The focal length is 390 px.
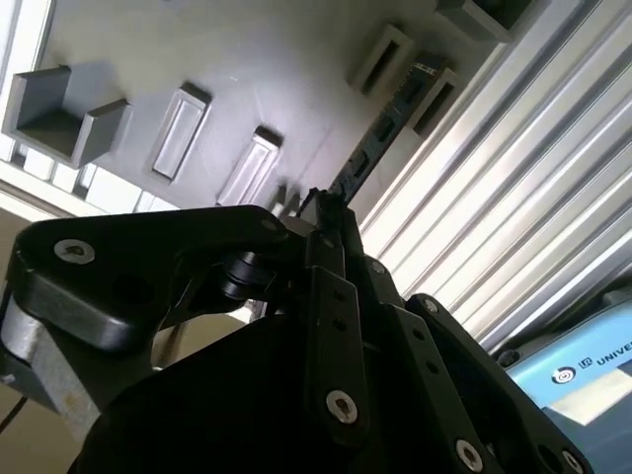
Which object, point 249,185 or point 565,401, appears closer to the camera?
point 249,185

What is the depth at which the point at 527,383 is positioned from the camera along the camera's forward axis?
29.1 centimetres

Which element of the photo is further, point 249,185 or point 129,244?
point 249,185

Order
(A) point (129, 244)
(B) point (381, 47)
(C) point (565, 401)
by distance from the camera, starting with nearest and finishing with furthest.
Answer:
(A) point (129, 244), (B) point (381, 47), (C) point (565, 401)

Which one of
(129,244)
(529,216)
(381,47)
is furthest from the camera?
(529,216)

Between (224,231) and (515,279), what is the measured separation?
0.264m

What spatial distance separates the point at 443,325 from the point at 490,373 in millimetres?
17

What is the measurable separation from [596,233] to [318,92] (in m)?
0.219

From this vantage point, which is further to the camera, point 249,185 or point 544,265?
point 544,265

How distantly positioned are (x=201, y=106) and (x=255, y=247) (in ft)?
0.477

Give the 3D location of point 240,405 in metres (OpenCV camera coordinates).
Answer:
(-0.013, 0.028, 0.065)

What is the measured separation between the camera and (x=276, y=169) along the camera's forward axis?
0.241m

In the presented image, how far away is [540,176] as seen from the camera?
0.254 metres

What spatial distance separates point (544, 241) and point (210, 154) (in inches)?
9.33

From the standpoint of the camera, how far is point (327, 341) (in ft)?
0.245

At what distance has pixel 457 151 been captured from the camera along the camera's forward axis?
24.6 centimetres

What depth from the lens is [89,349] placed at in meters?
0.066

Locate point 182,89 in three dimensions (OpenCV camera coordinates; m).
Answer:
(-0.072, -0.080, 0.212)

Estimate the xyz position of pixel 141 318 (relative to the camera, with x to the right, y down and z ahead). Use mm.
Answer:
(-30, 14, 67)

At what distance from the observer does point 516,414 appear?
0.082 m

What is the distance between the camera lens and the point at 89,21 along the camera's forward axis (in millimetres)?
203

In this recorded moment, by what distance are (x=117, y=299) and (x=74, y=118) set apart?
206mm

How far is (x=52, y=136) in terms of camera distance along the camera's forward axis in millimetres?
205
